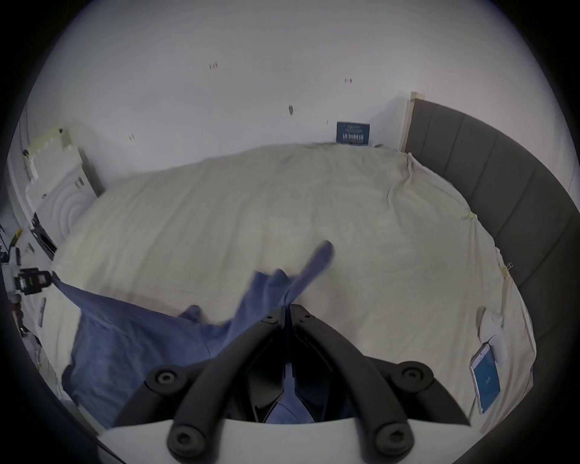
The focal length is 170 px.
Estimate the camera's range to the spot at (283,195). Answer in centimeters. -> 45.2 centimeters.
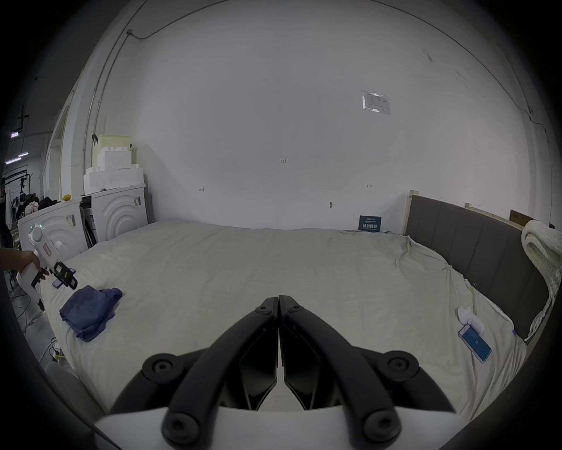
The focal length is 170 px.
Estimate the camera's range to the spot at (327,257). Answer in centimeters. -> 71.8 centimeters.
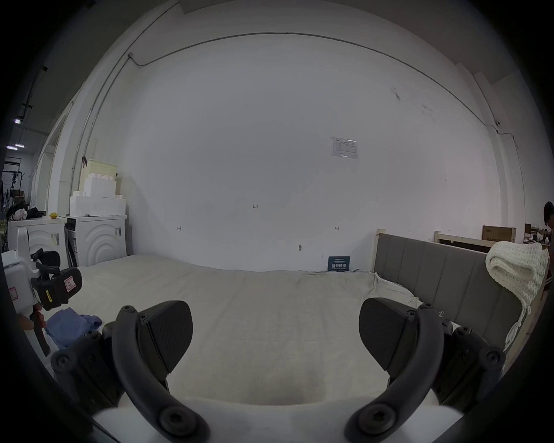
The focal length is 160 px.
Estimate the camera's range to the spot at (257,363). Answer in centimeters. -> 33.8 centimeters.
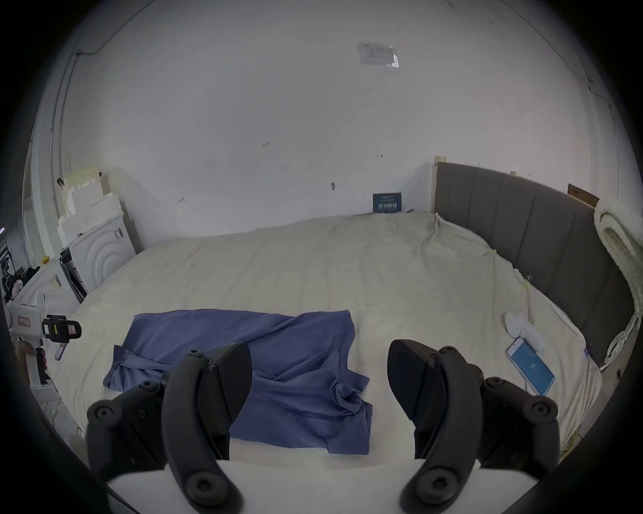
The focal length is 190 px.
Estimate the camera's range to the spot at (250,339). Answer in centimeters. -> 34.6 centimeters.
